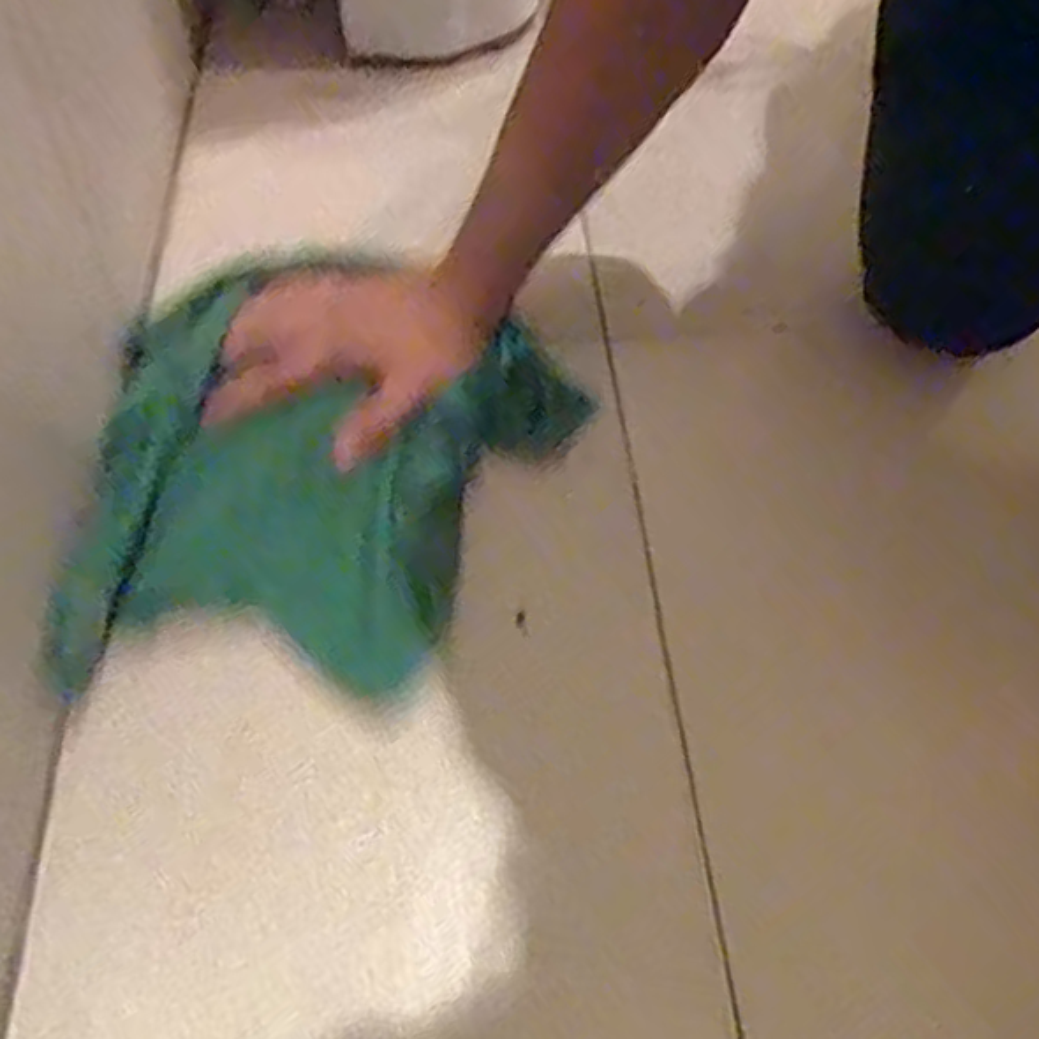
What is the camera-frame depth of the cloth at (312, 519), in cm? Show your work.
Edges: (108, 418), (593, 415)
Actual size parallel to the image plane ≈ 27.8 cm
Apparent size = √((593 - 108)² + (418 - 415)²) = 485 px
Focal length ≈ 1010 px
Distance from the camera = focal length · actual size / apparent size = 1010 · 27.8 / 485 = 57.9 cm
